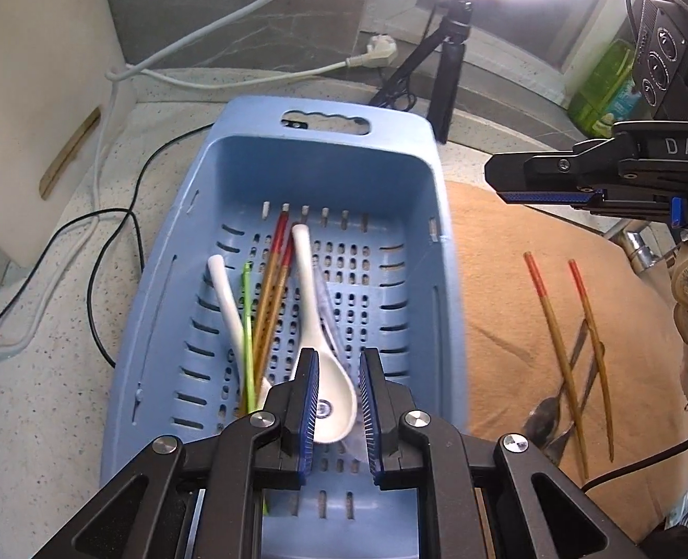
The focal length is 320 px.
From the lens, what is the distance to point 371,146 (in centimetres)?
22.6

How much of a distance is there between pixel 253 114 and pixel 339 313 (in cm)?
17.6

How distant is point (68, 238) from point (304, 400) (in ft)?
0.977

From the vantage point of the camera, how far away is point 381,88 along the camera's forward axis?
0.325 m

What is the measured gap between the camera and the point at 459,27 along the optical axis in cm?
22.7

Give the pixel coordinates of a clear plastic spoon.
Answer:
[323,297]

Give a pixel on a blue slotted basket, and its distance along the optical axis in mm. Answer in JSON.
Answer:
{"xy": [189, 325], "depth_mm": 204}

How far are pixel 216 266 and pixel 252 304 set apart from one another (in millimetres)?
39

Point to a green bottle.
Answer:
(606, 85)

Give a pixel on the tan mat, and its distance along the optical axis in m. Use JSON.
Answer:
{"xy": [502, 304], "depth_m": 0.241}

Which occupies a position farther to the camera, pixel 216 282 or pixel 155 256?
pixel 216 282

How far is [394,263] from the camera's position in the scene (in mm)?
264

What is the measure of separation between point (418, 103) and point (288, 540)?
0.452 metres

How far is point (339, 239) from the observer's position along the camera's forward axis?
272 mm

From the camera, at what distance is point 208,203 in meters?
0.222

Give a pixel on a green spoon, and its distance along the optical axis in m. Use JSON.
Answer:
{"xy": [247, 325], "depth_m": 0.205}

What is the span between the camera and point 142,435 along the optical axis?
0.448 ft

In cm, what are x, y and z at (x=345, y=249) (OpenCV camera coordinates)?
(0.1, -2.5, 26.9)

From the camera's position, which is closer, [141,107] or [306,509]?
[306,509]

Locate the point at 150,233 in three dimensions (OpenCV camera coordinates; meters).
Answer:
(-0.174, -0.041, 0.250)

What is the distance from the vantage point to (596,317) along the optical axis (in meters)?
0.265

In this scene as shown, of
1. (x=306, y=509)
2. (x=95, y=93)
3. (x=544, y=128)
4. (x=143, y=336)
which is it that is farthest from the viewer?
(x=544, y=128)
